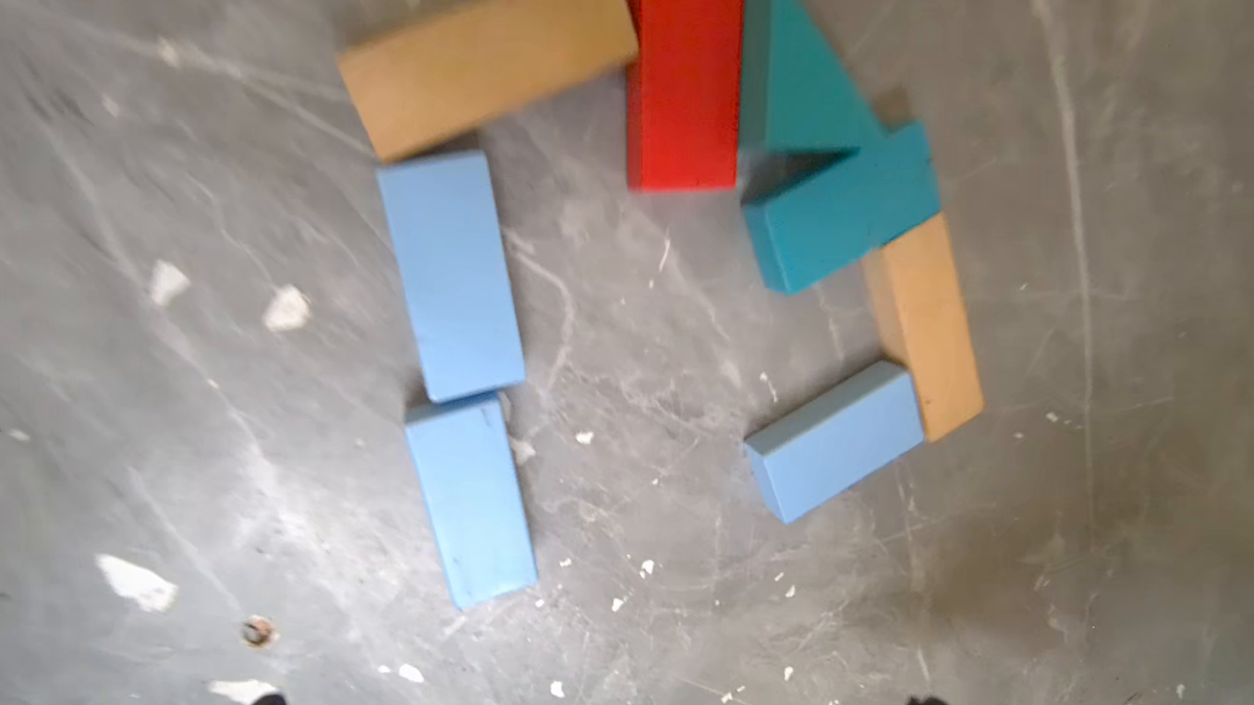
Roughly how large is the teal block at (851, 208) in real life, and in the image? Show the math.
Physical size ≈ 6.2 cm
Edges: (756, 253), (933, 170)
Apparent size = √((933 - 756)² + (253 - 170)²) = 195 px
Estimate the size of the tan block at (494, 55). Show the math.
Physical size ≈ 7.4 cm
Edges: (357, 110), (626, 3)
Apparent size = √((626 - 357)² + (110 - 3)²) = 289 px
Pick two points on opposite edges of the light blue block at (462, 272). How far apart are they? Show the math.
Physical size ≈ 2.8 cm
Edges: (403, 286), (505, 263)
Apparent size = √((505 - 403)² + (286 - 263)²) = 105 px
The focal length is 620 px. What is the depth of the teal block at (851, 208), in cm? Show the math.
Distance = focal length · physical size / apparent size = 620 · 6.2 / 195 = 19.7 cm
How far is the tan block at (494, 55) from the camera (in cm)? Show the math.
Distance = focal length · physical size / apparent size = 620 · 7.4 / 289 = 15.9 cm
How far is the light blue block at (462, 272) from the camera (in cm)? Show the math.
Distance = focal length · physical size / apparent size = 620 · 2.8 / 105 = 16.5 cm
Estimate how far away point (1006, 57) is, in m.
0.211
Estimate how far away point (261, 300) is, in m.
0.172
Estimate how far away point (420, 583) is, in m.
0.206
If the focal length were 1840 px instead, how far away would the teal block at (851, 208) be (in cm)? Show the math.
Distance = focal length · physical size / apparent size = 1840 · 6.2 / 195 = 58.5 cm
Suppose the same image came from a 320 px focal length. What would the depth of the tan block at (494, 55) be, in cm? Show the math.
Distance = focal length · physical size / apparent size = 320 · 7.4 / 289 = 8.2 cm
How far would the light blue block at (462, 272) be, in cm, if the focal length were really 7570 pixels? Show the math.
Distance = focal length · physical size / apparent size = 7570 · 2.8 / 105 = 201.9 cm
